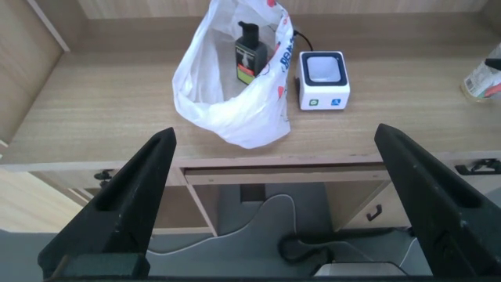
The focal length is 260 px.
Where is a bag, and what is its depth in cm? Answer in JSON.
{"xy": [239, 110], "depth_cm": 42.6}
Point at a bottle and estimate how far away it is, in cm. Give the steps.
Position in the image: (251, 50)
Edge pixels: (236, 52), (267, 52)
Apparent span = 267 - 236 = 31 px
Real span ≈ 6.4 cm
Distance = focal length · real span / apparent span = 260 · 6.4 / 31 = 53.7 cm
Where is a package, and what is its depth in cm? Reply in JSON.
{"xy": [481, 86], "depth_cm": 54.6}
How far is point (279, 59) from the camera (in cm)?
47.4
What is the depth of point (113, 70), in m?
0.614
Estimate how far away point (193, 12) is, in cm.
72.4
